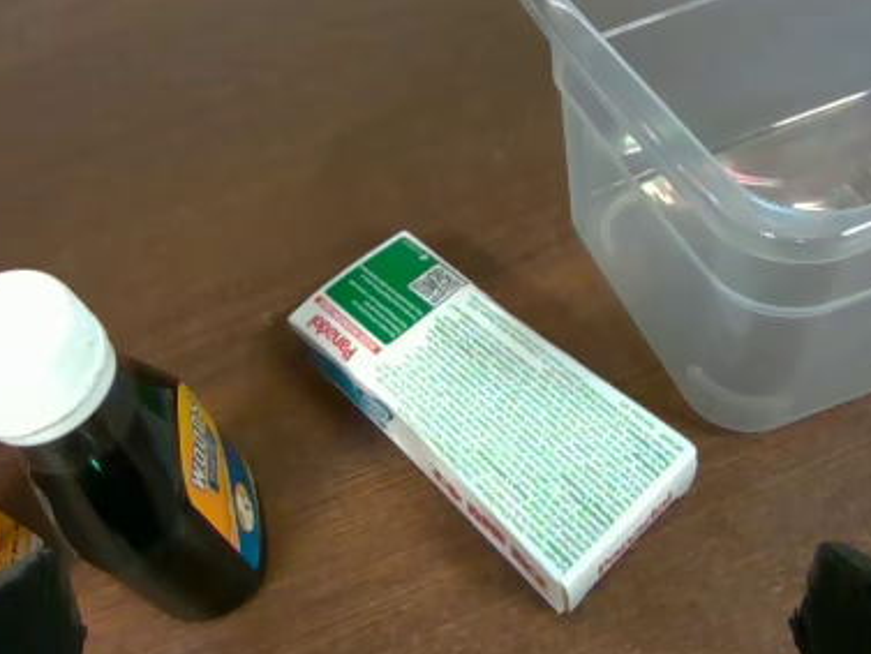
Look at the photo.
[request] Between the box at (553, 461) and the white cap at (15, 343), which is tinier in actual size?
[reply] the white cap
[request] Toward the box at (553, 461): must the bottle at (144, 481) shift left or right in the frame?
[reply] right
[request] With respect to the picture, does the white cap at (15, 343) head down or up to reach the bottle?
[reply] down
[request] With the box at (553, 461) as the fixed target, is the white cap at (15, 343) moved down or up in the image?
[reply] down
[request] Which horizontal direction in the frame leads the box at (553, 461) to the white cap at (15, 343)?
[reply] left
